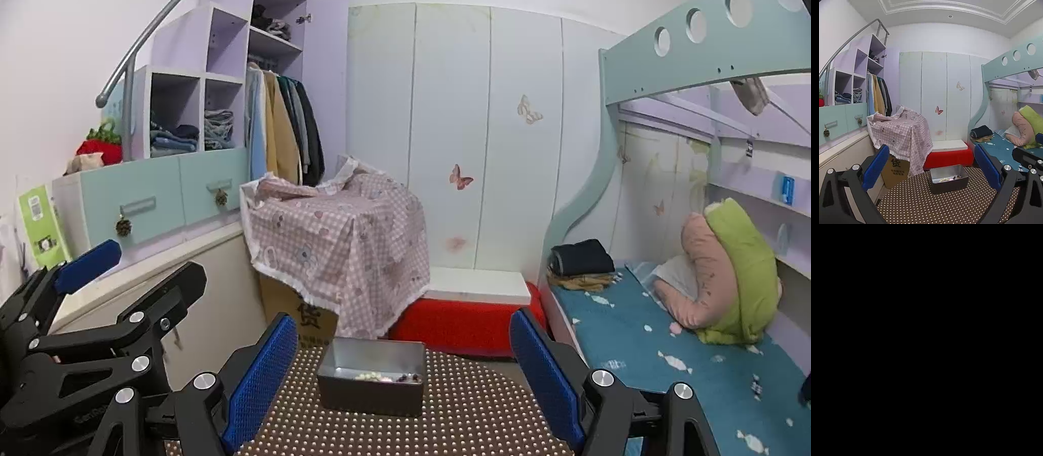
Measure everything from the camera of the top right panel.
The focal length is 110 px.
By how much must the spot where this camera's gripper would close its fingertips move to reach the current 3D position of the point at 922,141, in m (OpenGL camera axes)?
(-0.096, -0.300, -1.055)

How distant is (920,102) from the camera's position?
1.661 metres

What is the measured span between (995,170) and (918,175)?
0.477m

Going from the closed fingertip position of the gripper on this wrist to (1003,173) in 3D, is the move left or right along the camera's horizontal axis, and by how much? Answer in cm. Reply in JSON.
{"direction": "right", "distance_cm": 5.7}

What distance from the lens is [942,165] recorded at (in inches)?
54.40

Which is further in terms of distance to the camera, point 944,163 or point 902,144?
point 944,163

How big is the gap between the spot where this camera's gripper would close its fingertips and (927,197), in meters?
0.333

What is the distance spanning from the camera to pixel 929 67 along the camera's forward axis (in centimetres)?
160.8

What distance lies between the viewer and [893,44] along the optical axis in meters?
1.536

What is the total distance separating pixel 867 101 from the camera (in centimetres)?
105.2

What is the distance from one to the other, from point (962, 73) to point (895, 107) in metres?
1.210

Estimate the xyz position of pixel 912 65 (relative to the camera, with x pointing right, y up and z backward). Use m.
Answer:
(-0.303, 0.761, -1.593)

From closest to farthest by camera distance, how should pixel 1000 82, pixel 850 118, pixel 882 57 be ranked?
pixel 850 118 < pixel 882 57 < pixel 1000 82

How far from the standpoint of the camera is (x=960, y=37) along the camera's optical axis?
1.559 m

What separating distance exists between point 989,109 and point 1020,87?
3.130 ft

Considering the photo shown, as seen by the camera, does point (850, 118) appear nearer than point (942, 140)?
Yes

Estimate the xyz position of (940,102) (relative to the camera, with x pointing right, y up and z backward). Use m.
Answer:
(0.153, 0.145, -1.670)

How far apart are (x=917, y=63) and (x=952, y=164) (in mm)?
1646

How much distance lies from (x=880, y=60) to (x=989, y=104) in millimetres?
2011

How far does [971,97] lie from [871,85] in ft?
4.829

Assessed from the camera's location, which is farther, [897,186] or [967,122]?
[967,122]

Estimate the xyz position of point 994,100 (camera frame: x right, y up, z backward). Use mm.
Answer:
(1145, 208, -1667)

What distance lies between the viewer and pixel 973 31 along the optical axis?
1.543m

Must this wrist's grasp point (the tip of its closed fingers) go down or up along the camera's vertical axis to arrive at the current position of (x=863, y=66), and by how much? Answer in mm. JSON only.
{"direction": "up", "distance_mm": 576}

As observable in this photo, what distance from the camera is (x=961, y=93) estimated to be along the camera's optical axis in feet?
5.448

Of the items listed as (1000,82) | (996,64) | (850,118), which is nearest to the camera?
(850,118)

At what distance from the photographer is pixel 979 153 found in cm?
9.7
